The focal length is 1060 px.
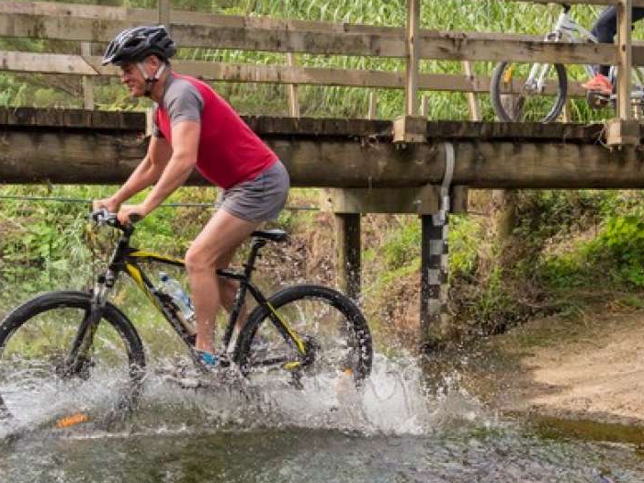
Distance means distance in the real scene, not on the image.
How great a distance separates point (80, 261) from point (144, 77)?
9976 millimetres

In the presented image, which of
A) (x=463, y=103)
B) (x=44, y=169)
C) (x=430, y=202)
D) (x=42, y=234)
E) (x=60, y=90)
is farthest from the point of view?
(x=60, y=90)

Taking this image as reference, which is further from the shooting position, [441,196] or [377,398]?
[441,196]

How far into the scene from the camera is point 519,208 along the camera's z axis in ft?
38.2

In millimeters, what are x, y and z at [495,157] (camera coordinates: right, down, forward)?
(1472, -711, 9026)

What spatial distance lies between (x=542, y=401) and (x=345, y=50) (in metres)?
3.02

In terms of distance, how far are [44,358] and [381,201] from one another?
13.5 ft

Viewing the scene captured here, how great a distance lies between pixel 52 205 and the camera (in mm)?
16804

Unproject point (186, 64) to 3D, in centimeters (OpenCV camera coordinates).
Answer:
(-106, -139, 837)

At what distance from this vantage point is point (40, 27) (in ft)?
23.8

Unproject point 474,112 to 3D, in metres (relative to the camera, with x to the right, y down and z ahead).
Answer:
(1.57, -1.32, 10.95)

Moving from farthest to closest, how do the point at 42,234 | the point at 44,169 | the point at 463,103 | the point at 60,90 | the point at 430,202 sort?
the point at 60,90, the point at 42,234, the point at 463,103, the point at 430,202, the point at 44,169

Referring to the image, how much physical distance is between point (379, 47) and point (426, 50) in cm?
40

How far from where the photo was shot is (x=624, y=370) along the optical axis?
808 centimetres

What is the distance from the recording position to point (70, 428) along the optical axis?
6029 millimetres

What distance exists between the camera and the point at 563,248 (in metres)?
11.4

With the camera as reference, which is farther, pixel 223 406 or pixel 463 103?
pixel 463 103

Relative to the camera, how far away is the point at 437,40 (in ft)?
27.7

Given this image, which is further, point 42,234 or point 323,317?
point 42,234

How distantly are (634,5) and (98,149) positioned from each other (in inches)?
182

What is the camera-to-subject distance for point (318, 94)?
15264 mm

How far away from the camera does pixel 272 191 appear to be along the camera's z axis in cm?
621

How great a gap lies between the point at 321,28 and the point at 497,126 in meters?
2.47
